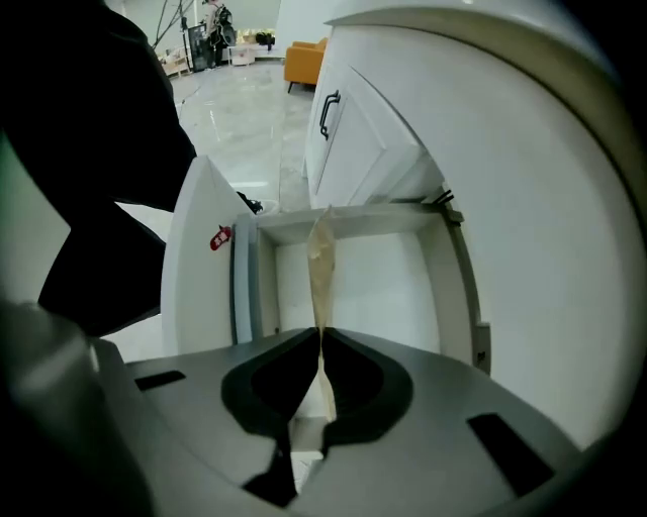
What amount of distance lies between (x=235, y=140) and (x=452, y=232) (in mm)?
1445

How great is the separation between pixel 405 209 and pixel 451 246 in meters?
0.078

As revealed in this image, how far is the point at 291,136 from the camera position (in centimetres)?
100.6

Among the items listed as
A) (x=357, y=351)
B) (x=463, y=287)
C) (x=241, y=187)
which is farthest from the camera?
(x=241, y=187)

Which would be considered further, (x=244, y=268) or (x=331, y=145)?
(x=331, y=145)

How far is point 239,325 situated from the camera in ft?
0.366

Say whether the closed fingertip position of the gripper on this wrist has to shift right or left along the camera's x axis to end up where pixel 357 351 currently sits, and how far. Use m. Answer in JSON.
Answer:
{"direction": "right", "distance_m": 0.025}

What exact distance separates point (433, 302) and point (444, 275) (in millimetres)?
46

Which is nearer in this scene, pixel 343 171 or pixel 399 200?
pixel 399 200

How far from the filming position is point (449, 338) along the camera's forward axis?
0.158 m

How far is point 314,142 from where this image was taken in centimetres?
52.7

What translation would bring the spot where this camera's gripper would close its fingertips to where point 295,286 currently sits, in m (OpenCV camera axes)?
(-0.029, -0.013, 0.085)

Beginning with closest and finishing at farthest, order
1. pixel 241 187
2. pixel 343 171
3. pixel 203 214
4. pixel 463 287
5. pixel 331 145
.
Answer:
pixel 203 214 < pixel 463 287 < pixel 343 171 < pixel 331 145 < pixel 241 187

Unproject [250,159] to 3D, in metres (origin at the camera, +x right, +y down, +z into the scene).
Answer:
(-0.506, -0.667, 0.891)

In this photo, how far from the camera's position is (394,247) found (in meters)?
0.214

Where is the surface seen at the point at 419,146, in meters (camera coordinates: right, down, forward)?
(0.092, -0.104, 0.113)

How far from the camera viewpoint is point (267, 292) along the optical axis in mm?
155

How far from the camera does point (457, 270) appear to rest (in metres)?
0.155

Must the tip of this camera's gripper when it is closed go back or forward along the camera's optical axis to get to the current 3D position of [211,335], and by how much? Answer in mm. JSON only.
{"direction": "back", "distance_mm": 20}

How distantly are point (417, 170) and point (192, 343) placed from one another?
24.2cm

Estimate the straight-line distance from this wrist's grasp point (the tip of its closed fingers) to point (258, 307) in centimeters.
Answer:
5.7

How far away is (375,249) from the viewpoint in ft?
0.695

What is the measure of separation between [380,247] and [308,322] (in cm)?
14.3

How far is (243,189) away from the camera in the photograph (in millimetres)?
832

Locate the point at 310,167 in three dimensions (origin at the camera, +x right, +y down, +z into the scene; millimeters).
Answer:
(-59, -414, 655)

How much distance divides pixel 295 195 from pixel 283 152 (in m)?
0.394

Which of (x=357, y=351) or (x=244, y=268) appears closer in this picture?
(x=357, y=351)
